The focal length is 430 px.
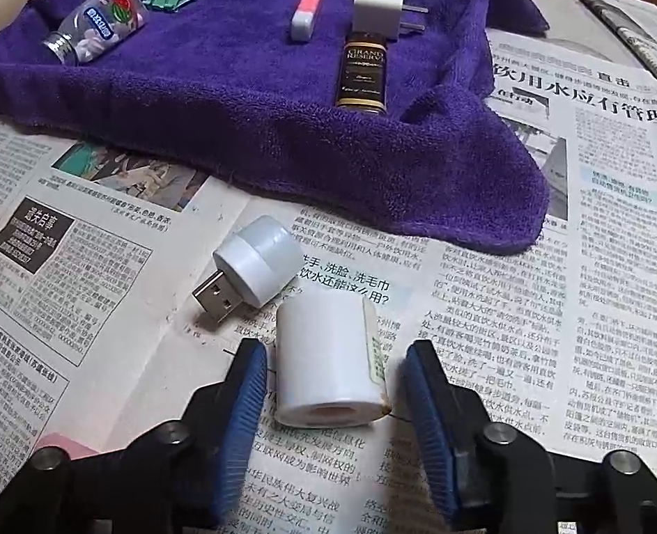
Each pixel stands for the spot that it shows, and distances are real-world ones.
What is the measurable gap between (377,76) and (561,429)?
0.167 m

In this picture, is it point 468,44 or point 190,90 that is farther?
point 468,44

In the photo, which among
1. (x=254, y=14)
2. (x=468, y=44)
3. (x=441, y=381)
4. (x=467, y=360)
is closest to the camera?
(x=441, y=381)

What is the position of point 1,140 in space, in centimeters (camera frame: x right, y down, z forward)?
(-19.6, -7.2, 19.4)

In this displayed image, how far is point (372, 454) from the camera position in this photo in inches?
4.42

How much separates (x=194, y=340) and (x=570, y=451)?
12.4 centimetres

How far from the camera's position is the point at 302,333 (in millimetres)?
106

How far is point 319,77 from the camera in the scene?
0.203 m

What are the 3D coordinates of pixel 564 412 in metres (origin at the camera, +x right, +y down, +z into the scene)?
(0.074, 0.047, 0.116)

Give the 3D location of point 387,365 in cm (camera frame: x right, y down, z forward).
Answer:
(1.8, 3.0, 12.7)

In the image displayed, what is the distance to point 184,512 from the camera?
0.061 m

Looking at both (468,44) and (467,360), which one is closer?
(467,360)

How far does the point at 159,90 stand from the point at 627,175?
8.60 inches

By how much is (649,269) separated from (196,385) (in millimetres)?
178

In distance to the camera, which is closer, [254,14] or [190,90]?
[190,90]

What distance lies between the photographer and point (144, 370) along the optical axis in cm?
12.5

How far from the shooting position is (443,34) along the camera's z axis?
9.04 inches

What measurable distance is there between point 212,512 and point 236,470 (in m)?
0.016

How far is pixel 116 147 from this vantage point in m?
0.183

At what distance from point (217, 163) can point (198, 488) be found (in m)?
0.128

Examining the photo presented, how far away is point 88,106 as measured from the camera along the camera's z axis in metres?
0.167

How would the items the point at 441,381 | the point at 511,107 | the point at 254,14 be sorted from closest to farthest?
the point at 441,381 → the point at 511,107 → the point at 254,14

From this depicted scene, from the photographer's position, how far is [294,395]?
0.098 meters
